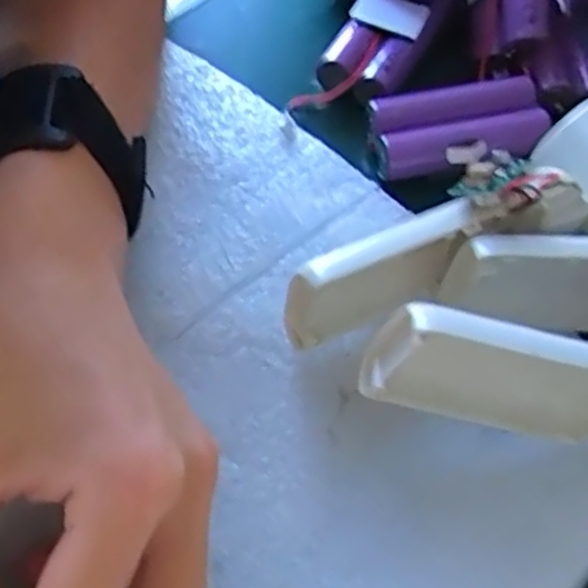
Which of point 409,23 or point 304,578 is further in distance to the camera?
point 409,23

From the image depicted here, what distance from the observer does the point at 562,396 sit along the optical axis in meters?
0.24

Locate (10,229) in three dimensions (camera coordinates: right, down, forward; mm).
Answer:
(-78, -18, 199)

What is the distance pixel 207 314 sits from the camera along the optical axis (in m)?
0.26

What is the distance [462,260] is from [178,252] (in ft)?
0.33

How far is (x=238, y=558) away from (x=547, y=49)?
248 millimetres

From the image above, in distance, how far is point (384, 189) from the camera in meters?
0.30

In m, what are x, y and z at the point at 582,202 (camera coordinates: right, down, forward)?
(0.097, -0.030, 0.266)

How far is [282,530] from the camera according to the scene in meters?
0.23

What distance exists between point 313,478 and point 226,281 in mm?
79

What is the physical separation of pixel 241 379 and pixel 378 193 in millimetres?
97

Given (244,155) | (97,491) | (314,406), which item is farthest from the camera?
(244,155)

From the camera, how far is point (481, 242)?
0.779 ft

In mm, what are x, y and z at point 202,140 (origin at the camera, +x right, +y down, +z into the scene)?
(-38, -62, 303)

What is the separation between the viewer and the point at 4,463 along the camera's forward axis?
17.1 centimetres

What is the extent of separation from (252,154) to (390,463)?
13.6cm

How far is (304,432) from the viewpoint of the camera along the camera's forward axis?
0.24 m

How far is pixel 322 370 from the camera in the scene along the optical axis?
0.843 feet

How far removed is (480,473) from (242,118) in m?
0.17

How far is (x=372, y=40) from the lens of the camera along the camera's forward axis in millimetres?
336

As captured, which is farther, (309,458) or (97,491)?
(309,458)

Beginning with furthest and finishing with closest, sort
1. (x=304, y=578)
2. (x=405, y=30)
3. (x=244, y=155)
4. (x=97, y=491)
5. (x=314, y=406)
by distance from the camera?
(x=405, y=30)
(x=244, y=155)
(x=314, y=406)
(x=304, y=578)
(x=97, y=491)

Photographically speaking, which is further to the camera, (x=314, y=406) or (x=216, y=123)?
(x=216, y=123)
